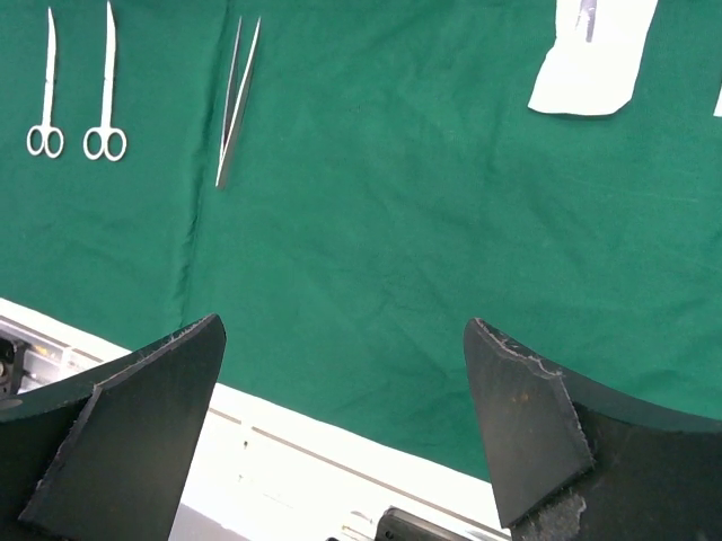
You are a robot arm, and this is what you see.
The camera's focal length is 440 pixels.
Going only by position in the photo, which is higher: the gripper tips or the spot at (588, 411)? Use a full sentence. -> The gripper tips are higher in the photo.
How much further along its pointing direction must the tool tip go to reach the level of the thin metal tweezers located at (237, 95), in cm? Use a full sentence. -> The forward offset of the thin metal tweezers located at (237, 95) from the gripper's fingertips along the tool axis is 24.7 cm.
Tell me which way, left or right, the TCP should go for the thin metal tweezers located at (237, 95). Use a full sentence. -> The thin metal tweezers located at (237, 95) lies to the gripper's left.
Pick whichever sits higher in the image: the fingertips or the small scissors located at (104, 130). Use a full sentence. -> The small scissors located at (104, 130) is higher in the image.
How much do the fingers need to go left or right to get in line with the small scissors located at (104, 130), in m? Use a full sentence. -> The horizontal offset in the image from the tool tip to the small scissors located at (104, 130) is 0.232 m to the left.
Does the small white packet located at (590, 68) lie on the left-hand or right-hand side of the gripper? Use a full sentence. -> To line up with the small white packet located at (590, 68), the gripper must shift right.
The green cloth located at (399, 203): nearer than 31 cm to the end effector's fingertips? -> yes
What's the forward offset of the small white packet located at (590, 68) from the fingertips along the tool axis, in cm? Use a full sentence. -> The small white packet located at (590, 68) lies ahead of the gripper tips, along the gripper axis, by 17.1 cm.
